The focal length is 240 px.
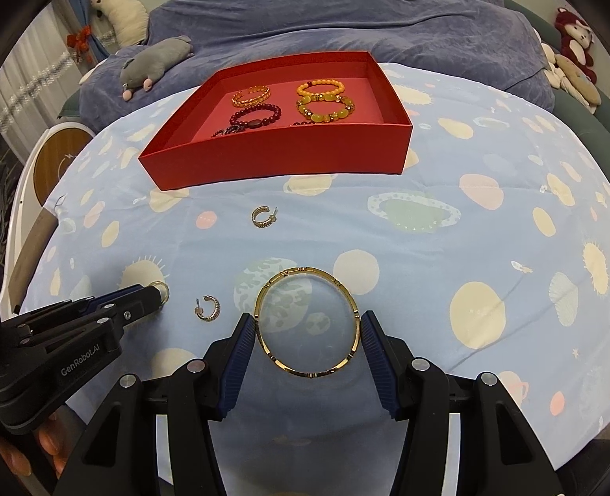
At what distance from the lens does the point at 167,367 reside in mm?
133

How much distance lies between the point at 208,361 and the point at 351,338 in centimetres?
8.2

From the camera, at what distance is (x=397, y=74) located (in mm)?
311

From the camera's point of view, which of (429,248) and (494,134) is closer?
(429,248)

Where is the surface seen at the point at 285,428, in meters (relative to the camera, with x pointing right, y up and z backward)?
(-0.011, -0.099, -0.108)

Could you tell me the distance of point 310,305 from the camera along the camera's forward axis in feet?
0.475

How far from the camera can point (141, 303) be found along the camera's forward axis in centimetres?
13.1

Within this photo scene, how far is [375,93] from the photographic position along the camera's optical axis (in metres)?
0.259

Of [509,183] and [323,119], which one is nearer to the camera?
[509,183]

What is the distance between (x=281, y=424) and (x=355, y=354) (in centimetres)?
5.8

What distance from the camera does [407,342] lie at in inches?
4.90

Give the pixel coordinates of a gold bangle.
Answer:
[306,320]

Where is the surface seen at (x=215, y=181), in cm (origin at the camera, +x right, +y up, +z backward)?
(-8.3, 6.3, -21.1)

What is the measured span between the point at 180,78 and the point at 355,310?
3.511 ft

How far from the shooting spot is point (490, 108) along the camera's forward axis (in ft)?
0.824

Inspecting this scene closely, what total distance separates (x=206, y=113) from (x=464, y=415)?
401 millimetres

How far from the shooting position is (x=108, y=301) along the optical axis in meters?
0.108

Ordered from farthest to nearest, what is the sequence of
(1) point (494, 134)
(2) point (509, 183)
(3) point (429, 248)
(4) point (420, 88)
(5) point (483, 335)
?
1. (4) point (420, 88)
2. (1) point (494, 134)
3. (2) point (509, 183)
4. (3) point (429, 248)
5. (5) point (483, 335)
